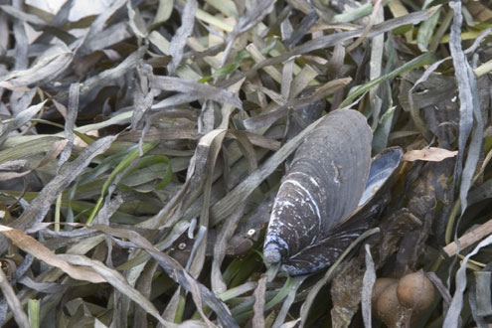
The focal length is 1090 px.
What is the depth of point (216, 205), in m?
0.400
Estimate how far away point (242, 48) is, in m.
0.461
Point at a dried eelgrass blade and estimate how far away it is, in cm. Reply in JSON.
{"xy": [334, 41], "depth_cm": 43.8}
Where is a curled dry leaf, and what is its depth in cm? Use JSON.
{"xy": [428, 154], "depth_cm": 39.0}
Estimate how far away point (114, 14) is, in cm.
49.0
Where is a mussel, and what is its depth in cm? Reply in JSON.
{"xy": [325, 193], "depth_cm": 37.6}
